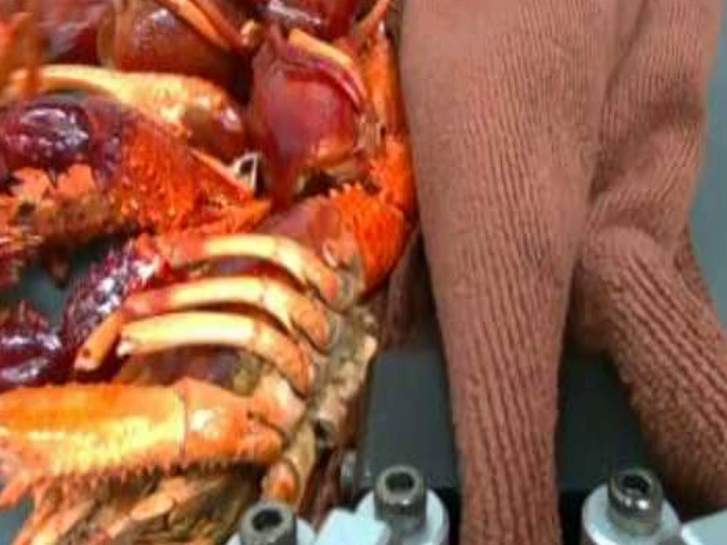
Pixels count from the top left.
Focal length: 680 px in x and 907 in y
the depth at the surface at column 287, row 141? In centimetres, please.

16.3 cm.

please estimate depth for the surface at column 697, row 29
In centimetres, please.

15.7 cm.

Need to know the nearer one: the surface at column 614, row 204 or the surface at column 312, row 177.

The surface at column 614, row 204.

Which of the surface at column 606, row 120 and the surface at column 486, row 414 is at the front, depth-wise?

The surface at column 486, row 414.

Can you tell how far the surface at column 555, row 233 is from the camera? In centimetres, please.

11.1 cm.

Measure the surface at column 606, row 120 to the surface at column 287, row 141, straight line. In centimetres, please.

7.3 cm.

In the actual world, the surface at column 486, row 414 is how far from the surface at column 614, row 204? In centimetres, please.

5.5 cm.

